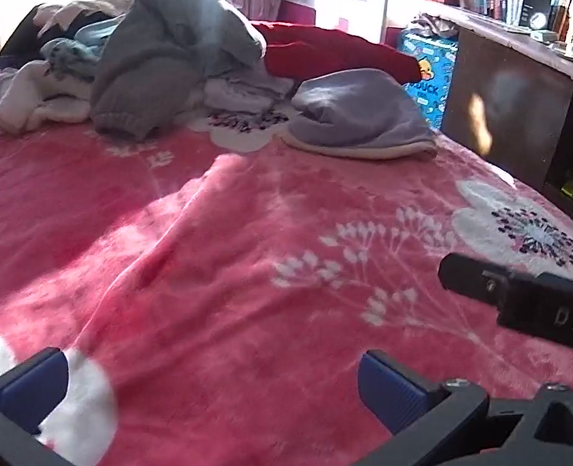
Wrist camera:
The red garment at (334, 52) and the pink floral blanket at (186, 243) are 0.498m apart.
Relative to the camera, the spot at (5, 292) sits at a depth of 0.329m.
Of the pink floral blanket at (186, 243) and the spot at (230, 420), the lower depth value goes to the spot at (230, 420).
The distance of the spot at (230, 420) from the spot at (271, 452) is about 0.035m.
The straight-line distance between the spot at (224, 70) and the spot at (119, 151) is 0.237m.
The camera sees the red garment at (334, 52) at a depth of 0.743m.
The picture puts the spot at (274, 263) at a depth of 0.401m.
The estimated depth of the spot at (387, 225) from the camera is 0.471m.
